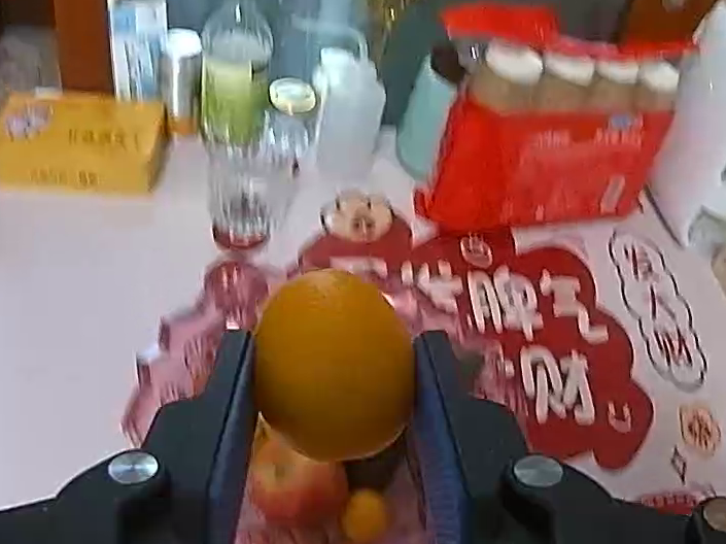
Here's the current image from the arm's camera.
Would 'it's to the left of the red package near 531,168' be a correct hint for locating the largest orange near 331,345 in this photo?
yes
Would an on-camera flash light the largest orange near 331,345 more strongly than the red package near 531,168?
yes
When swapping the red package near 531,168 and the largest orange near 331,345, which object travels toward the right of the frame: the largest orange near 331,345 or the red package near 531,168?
the largest orange
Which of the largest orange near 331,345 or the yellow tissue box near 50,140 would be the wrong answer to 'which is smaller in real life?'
the yellow tissue box
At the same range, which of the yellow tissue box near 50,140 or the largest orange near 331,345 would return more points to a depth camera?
the yellow tissue box
